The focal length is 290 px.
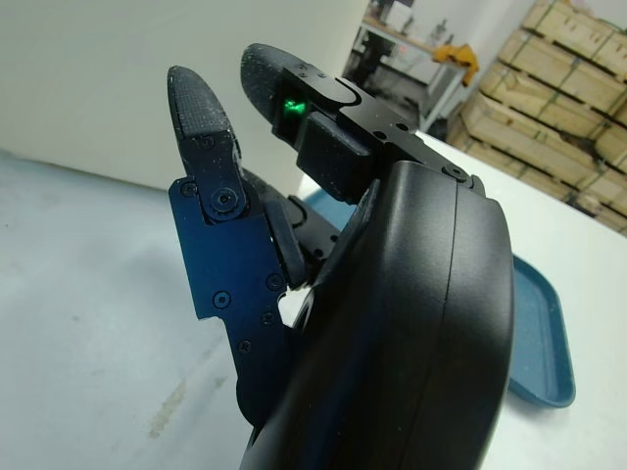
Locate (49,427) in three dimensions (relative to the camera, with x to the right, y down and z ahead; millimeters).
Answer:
(-117, 92, 132)

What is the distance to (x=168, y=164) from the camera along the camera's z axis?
8.66 inches

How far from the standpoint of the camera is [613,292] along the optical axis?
0.379 meters

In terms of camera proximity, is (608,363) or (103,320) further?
(608,363)

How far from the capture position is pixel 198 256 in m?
0.075

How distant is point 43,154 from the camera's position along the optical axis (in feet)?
0.695

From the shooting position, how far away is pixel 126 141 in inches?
8.15

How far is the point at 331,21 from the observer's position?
0.518 ft

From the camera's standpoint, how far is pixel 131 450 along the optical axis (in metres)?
0.136

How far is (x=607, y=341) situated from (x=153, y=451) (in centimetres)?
43.1

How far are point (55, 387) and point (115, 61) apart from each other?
18.2 centimetres

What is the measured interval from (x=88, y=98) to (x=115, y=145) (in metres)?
0.033

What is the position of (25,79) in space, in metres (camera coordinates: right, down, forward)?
(-0.174, -0.094, 0.179)

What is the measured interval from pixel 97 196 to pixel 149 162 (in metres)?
0.051

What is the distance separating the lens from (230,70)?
17.6 centimetres

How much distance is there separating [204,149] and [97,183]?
8.15 inches

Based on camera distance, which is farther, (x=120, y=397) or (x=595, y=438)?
(x=595, y=438)

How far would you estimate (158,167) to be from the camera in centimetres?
22.1

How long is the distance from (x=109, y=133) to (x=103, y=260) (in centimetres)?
8.8

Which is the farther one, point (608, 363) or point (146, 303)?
point (608, 363)

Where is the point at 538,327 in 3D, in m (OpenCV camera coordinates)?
(0.226, 0.094, 0.280)
